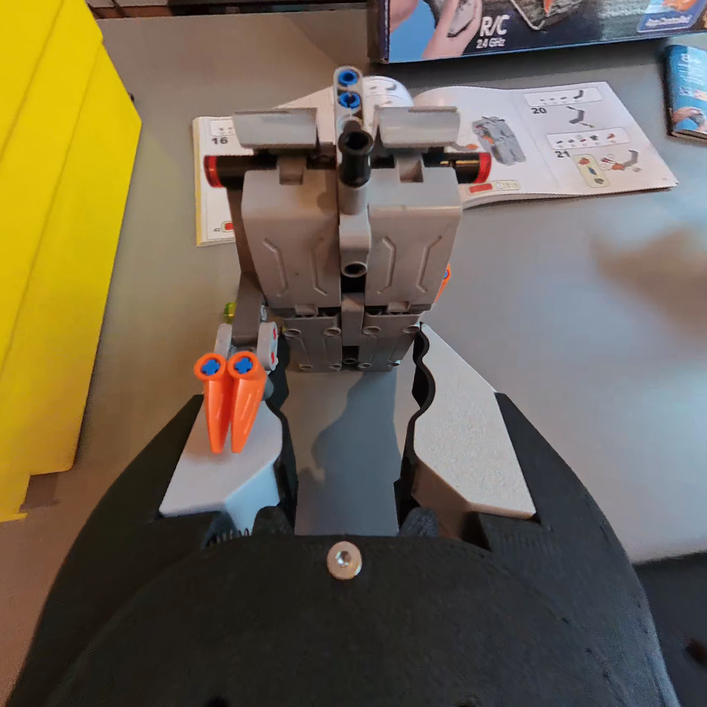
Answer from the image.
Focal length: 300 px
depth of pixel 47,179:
146 millimeters
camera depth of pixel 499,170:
221 millimeters
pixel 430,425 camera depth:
80 millimeters
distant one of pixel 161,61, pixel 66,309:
Pixel 161,61
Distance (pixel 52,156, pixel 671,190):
408 millimeters
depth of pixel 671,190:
230 millimeters
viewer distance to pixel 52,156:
149 millimeters
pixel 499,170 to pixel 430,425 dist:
228 millimeters
